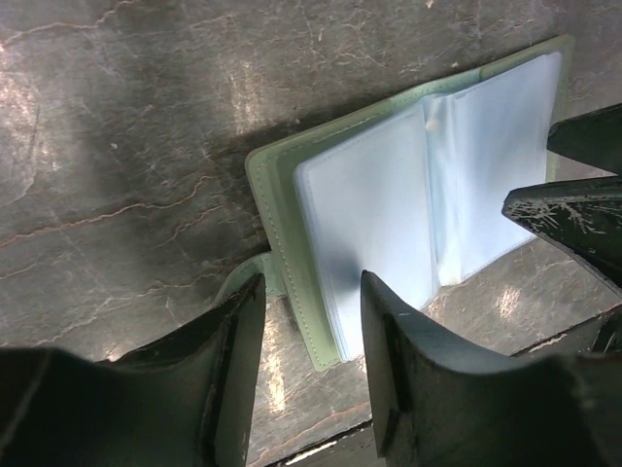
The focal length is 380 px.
From where this photo was taken, how far away is pixel (450, 404)?
(A) 17 centimetres
(B) 10 centimetres
(C) 6 centimetres
(D) 3 centimetres
Answer: C
How much distance separates the camera from pixel (334, 372)?
(A) 40 centimetres
(B) 5 centimetres
(C) 10 centimetres
(D) 20 centimetres
Answer: D
State how much farther from the camera pixel (312, 383) is than pixel (351, 320).
(A) 6 centimetres
(B) 3 centimetres
Answer: B
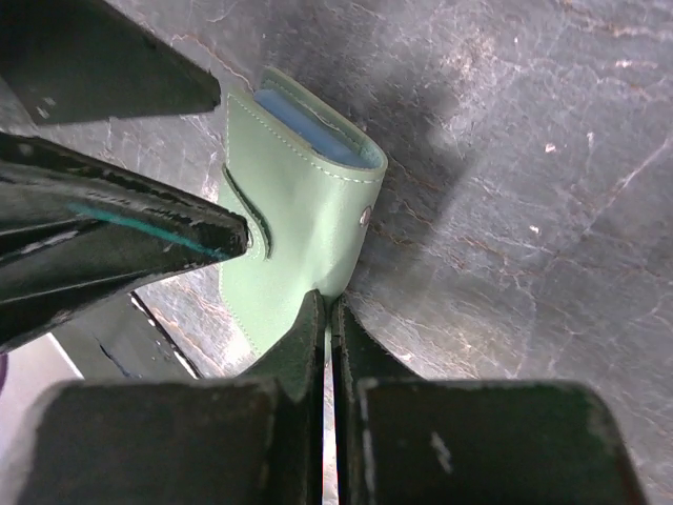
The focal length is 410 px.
From where this photo was taken, how far away is pixel (394, 312)?
(A) 17 centimetres
(B) 8 centimetres
Answer: A
How much distance separates the camera from pixel (492, 369)?
(A) 31 centimetres
(B) 22 centimetres
(C) 16 centimetres
Answer: C
State how much farther from the camera pixel (364, 309) is than pixel (167, 388).
(A) 26 centimetres
(B) 14 centimetres
Answer: B
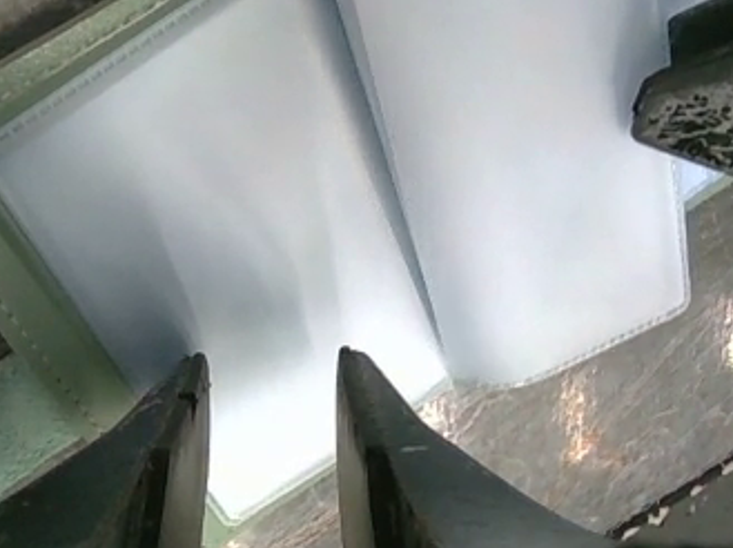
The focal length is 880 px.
From where this photo was taken, how far away is pixel (366, 132)?
(A) 15 centimetres
(B) 37 centimetres
(C) 23 centimetres
(D) 60 centimetres
Answer: A
How much distance separates the camera from pixel (727, 377)?
(A) 56 centimetres
(B) 121 centimetres
(C) 259 centimetres
(D) 26 centimetres
Answer: D
State how much farther from the camera pixel (642, 290) is than pixel (134, 482).
(A) 10 centimetres
(B) 6 centimetres
Answer: A
